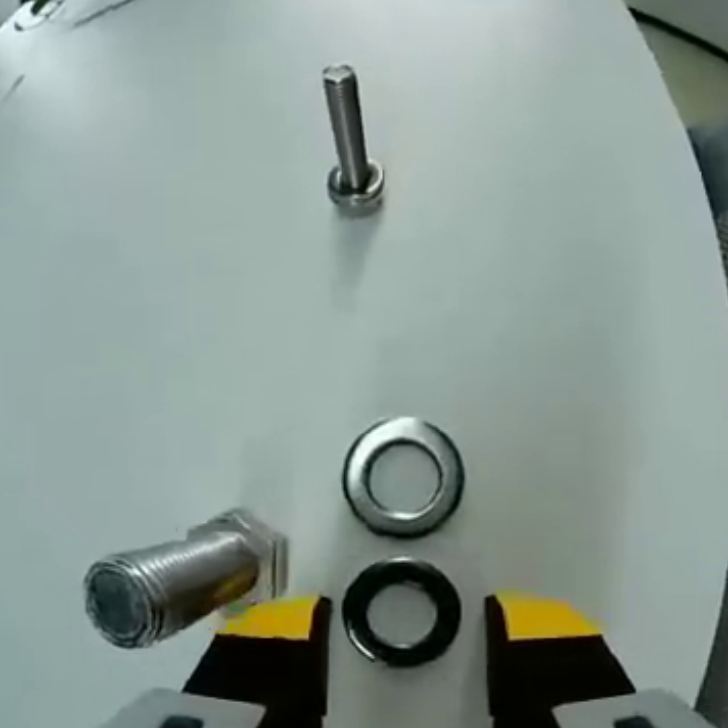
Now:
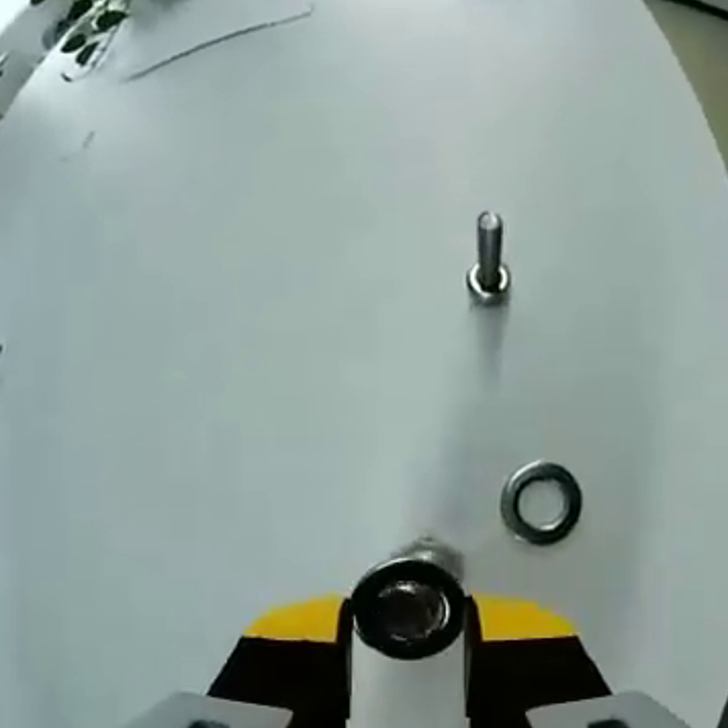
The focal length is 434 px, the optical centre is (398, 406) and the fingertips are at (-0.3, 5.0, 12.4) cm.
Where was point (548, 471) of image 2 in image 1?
[415, 436]
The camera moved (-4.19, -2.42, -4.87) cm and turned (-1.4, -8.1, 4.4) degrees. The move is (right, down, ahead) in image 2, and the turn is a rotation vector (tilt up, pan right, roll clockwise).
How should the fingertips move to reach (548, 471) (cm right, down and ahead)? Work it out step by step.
Match in image 1: (415, 436)
Lens distortion: too large to triangulate
Estimated depth ≈ 18.7 cm
Right of the camera ≈ 6.8 cm
Down from the camera ≈ 3.0 cm
Offset = (right, down, depth) - fingertips = (6.8, 3.0, 18.7) - (-0.3, 5.0, 12.4) = (7.1, -2.0, 6.3) cm
Between the fingers? no
